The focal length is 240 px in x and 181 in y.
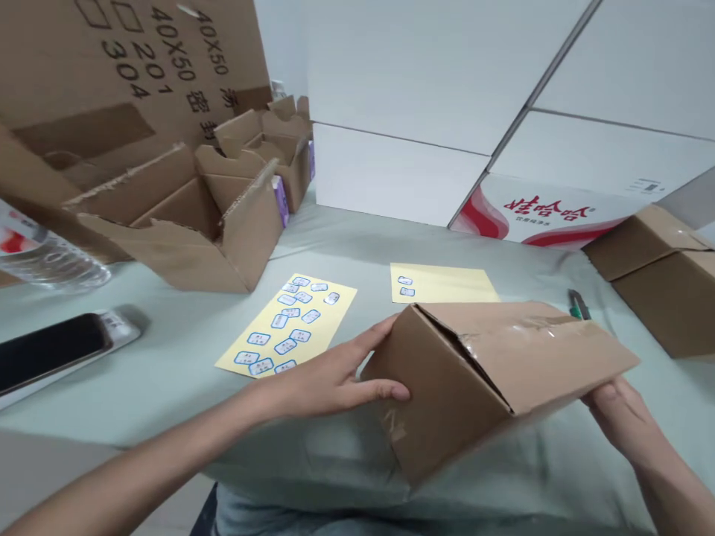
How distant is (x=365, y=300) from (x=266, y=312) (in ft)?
0.52

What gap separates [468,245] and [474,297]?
202 millimetres

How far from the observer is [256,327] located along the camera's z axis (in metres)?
0.35

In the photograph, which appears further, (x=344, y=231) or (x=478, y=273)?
(x=344, y=231)

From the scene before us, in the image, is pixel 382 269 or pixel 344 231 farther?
pixel 344 231

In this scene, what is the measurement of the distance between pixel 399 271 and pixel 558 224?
0.41 metres

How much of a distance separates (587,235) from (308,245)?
2.163 ft

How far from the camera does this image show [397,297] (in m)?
0.41

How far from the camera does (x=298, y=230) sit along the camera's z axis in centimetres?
53.2

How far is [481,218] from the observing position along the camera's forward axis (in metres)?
0.55

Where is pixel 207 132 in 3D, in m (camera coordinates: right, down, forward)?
(-0.283, -0.339, 0.470)

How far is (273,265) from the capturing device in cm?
44.4

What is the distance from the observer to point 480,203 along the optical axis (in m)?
0.51

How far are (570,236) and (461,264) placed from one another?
0.31 meters

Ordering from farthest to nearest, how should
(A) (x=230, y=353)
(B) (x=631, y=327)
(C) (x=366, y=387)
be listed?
(B) (x=631, y=327) > (A) (x=230, y=353) > (C) (x=366, y=387)

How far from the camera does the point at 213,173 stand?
39.6 centimetres

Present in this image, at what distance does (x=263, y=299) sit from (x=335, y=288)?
0.12 metres

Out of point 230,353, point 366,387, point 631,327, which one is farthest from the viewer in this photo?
point 631,327

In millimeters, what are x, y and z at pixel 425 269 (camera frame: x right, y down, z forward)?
(140, 4, 473)

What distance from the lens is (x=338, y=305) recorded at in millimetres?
389

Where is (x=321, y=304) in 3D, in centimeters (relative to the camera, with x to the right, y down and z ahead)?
(-5.8, 8.0, 38.8)

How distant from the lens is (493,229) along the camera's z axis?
56.7 cm

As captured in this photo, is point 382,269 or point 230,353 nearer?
point 230,353
